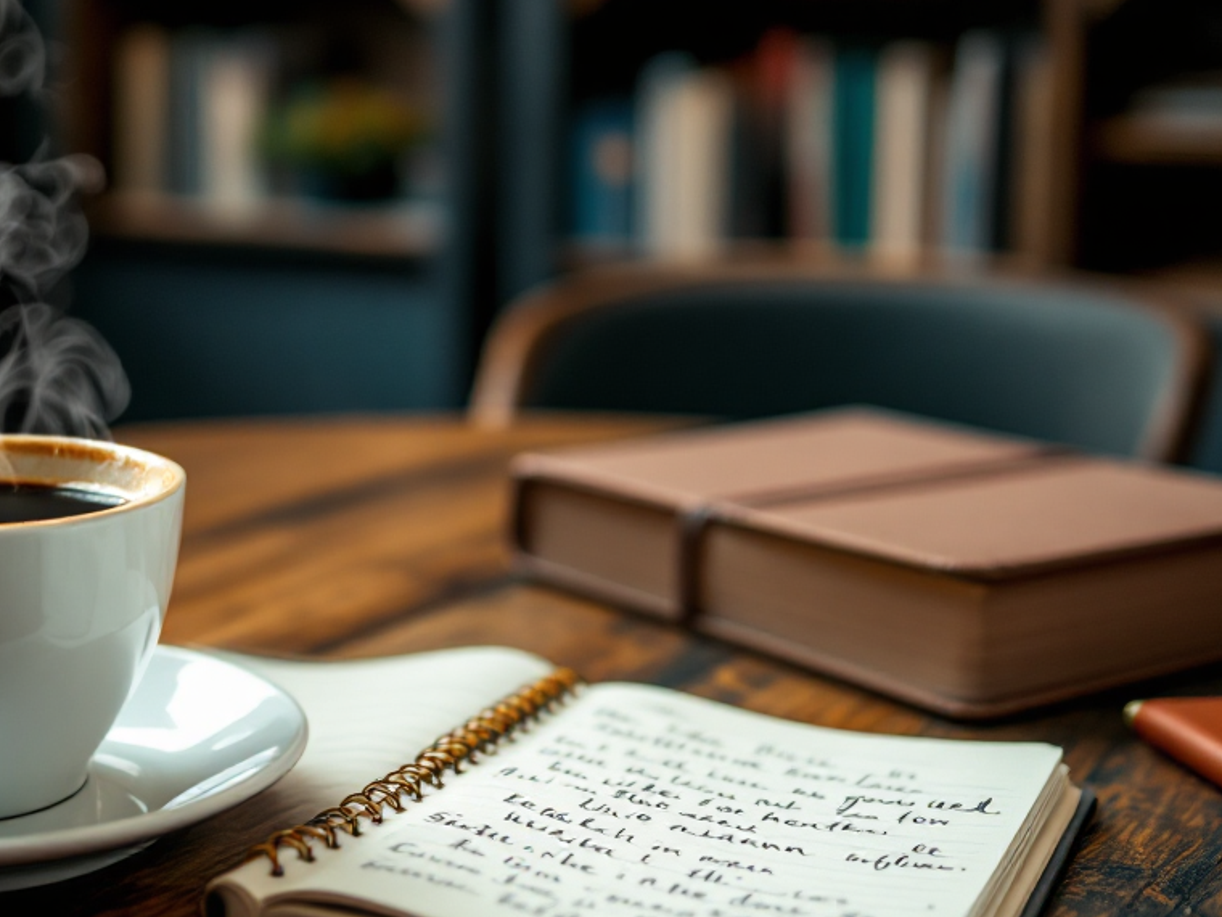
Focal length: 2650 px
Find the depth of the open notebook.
56.4cm.
